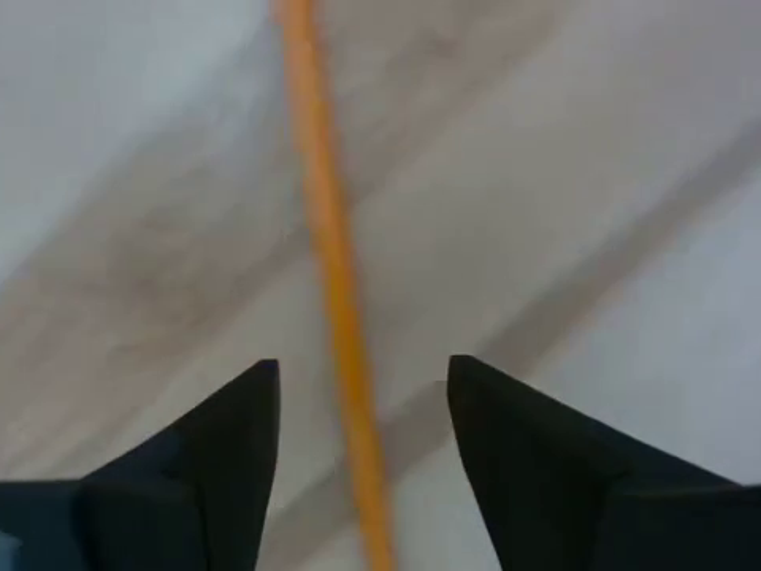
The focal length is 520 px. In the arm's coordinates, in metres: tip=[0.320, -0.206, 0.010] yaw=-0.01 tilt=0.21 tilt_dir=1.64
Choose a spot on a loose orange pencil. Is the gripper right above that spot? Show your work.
Loose orange pencil: at (333, 286)
Spot straight below the gripper: (356, 357)
Error right in the image: about -0.006 m
Error up in the image: about 0.018 m
Image right, in the arm's axes = (cos(yaw), sin(yaw)) = (cos(-0.01), sin(-0.01)) = (1.000, -0.010)
Image up, in the arm's axes = (-sin(yaw), cos(yaw)) = (0.010, 1.000)
Move = error right * image right + error up * image up = -0.006 * (1.000, -0.010) + 0.018 * (0.010, 1.000) = (-0.006, 0.018) m
Goal = tip + move = (0.320, -0.206) + (-0.006, 0.018) = (0.314, -0.188) m
Length of the move = sqrt((-0.006)^2 + 0.018^2) = 0.019 m
Lined up (within 0.02 m)? 0.019 < 0.02, so yes
